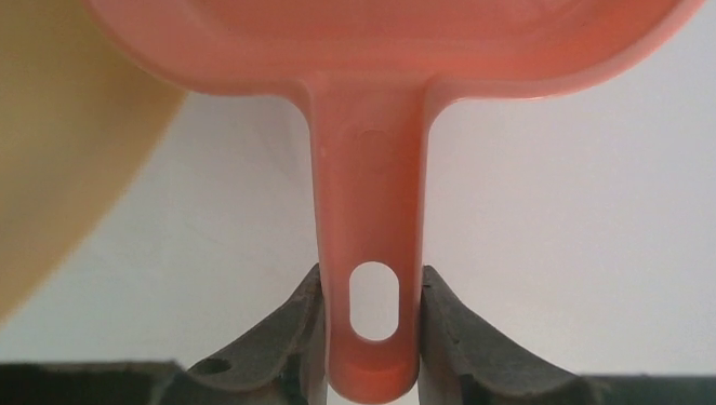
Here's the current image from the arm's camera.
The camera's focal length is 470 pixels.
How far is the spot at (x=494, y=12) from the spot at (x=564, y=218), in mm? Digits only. 96
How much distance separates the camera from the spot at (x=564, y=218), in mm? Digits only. 174
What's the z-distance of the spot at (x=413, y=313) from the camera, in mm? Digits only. 112
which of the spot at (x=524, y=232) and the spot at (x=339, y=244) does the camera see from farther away spot at (x=524, y=232)
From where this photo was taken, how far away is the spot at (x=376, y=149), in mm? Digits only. 97
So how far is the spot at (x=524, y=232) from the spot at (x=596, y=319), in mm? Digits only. 49
